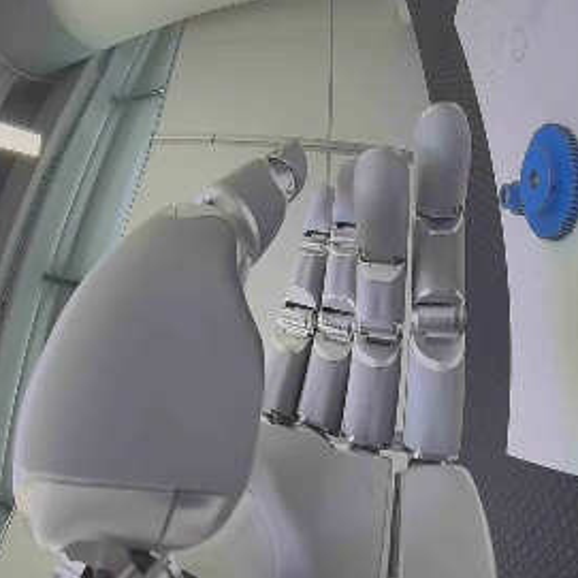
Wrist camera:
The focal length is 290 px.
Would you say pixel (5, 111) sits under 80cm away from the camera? No.
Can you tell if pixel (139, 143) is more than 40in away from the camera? Yes.
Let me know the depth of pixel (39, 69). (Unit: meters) About 1.167m.
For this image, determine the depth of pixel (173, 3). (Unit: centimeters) About 103.6cm.
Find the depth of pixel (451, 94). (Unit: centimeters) About 32.0cm.
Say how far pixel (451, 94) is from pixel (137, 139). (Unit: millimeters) About 1885mm.
